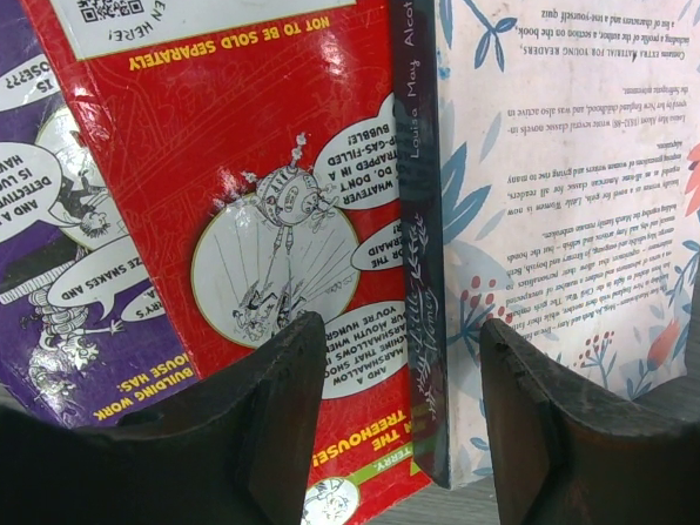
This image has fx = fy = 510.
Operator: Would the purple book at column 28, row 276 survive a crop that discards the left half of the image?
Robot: no
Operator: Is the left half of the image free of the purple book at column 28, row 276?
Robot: no
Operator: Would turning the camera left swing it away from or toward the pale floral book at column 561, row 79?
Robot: away from
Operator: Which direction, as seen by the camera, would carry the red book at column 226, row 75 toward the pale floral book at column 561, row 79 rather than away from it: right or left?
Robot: right
